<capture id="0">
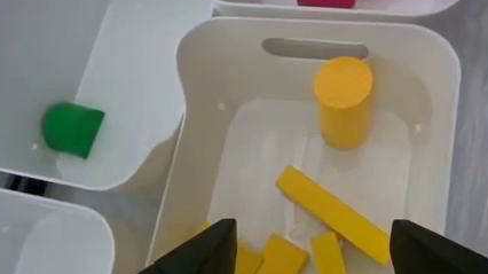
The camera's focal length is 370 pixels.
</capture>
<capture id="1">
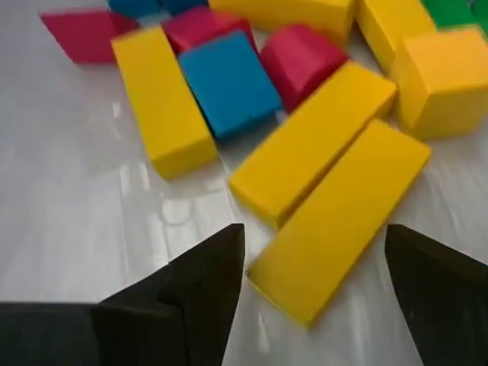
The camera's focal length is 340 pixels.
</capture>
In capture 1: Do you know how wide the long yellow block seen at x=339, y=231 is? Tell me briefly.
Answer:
Roughly 2.5 cm.
